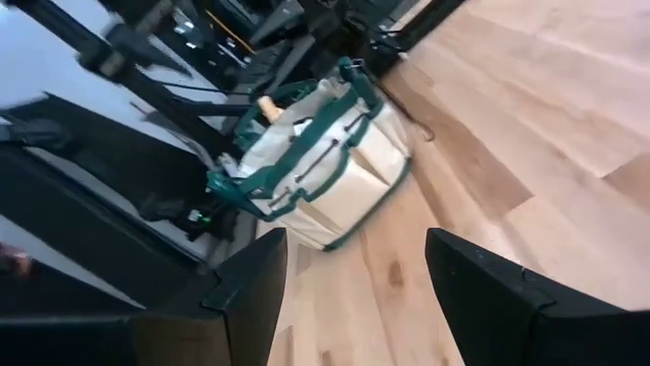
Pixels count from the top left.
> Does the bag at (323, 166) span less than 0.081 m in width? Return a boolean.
False
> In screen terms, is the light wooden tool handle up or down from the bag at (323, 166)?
Up.
